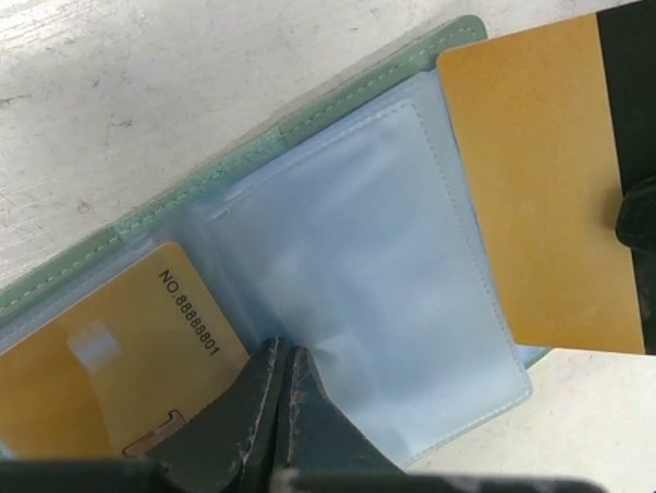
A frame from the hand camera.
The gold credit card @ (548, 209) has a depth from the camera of 14.2 centimeters.
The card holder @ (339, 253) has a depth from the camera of 14.6 centimeters.
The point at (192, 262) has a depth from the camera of 13.5 centimeters.
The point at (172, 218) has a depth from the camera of 13.3 centimeters.
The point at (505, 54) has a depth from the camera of 13.2 centimeters.
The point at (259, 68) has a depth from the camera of 13.5 centimeters.
